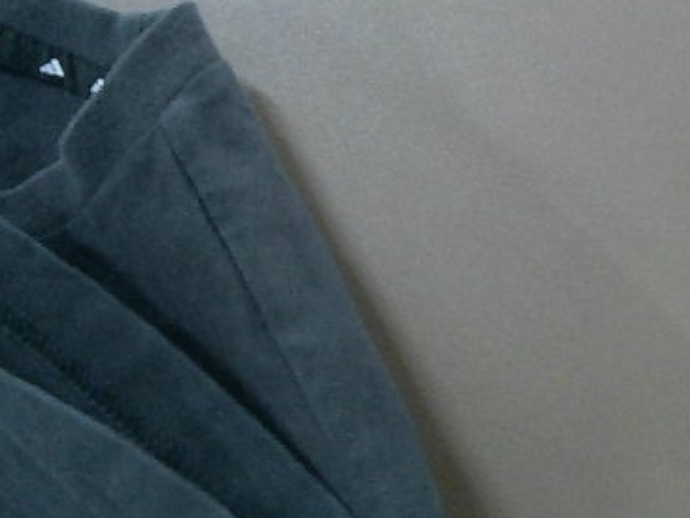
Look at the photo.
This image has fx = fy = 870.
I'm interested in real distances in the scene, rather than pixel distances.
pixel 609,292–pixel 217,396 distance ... 8.9 centimetres
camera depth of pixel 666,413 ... 18.8 centimetres
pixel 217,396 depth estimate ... 18.6 centimetres
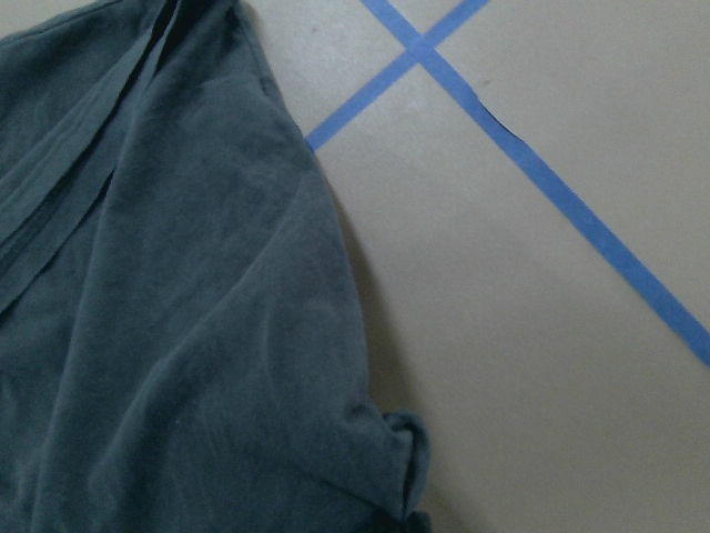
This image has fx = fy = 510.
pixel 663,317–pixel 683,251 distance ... 2.8 centimetres
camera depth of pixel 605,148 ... 22.2 centimetres
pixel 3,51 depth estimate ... 30.5 centimetres
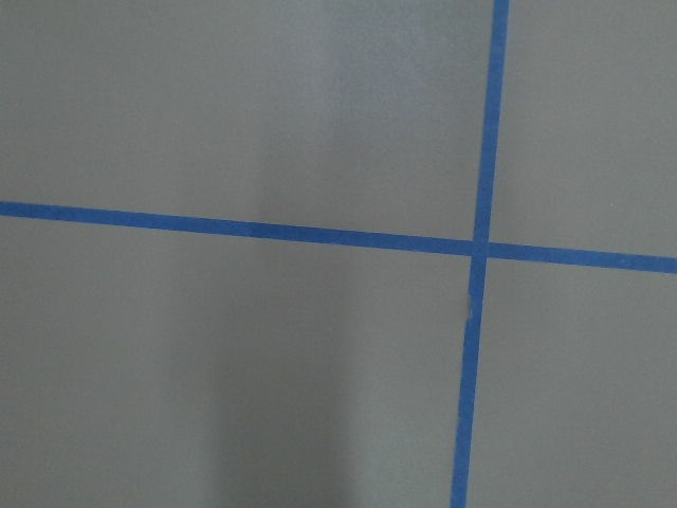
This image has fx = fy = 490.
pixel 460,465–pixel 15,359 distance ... 30.5 centimetres
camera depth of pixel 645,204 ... 31.2 centimetres
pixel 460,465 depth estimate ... 31.3 centimetres
